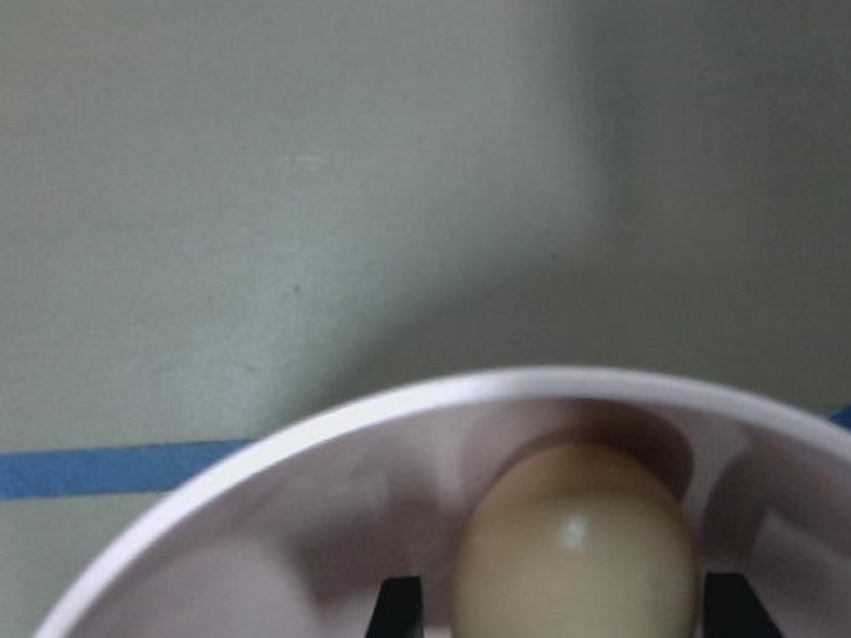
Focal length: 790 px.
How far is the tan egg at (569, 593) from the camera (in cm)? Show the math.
True size ≈ 4.2 cm
Edge pixels: (454, 593), (697, 593)
Size in the image = 697 - 454 = 243 px
Distance from the camera = focal length × true size / size in the image = 790 × 4.2 / 243 = 13.7 cm
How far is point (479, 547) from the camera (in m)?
0.138
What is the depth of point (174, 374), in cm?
16.2
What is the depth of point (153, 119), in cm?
15.5
